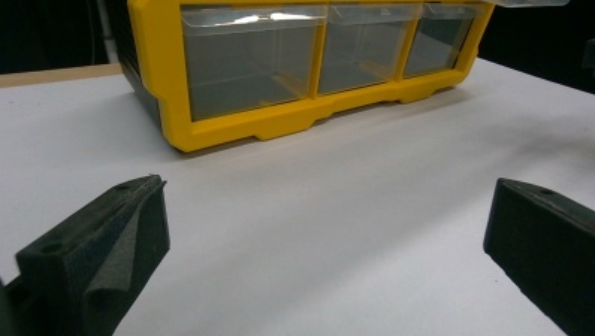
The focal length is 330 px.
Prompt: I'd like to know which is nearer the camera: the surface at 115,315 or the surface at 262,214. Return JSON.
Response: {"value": "surface at 115,315"}

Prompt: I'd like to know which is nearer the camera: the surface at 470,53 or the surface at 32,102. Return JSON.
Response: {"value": "surface at 32,102"}

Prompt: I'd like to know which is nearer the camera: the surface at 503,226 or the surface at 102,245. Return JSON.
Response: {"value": "surface at 102,245"}

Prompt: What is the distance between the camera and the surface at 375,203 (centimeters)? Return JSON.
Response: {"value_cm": 23.4}

